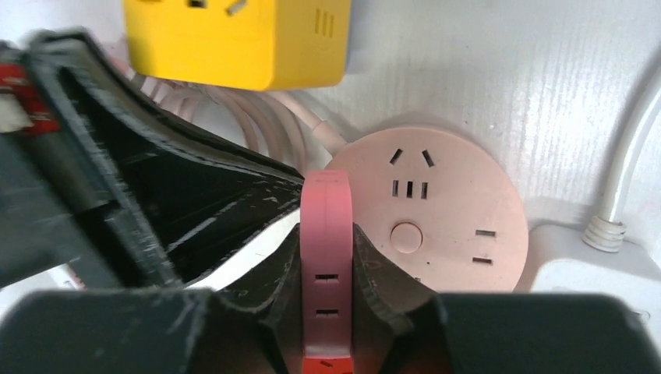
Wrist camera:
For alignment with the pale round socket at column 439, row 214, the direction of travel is right.
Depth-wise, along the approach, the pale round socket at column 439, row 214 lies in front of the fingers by 6 millimetres.
